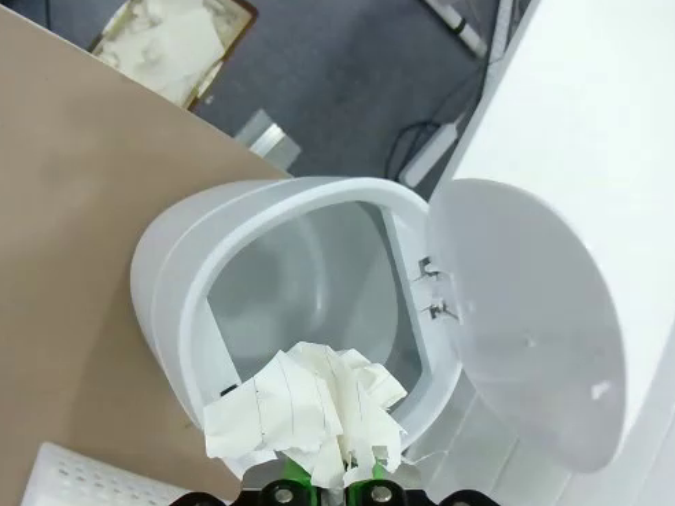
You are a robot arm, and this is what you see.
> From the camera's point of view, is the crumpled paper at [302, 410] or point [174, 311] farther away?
point [174, 311]
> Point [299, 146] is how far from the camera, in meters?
1.29 m
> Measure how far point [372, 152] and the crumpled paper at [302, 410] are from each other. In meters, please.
1.33 m
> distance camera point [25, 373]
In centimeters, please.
25 cm
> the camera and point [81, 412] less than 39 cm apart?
yes
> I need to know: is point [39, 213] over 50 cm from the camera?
no
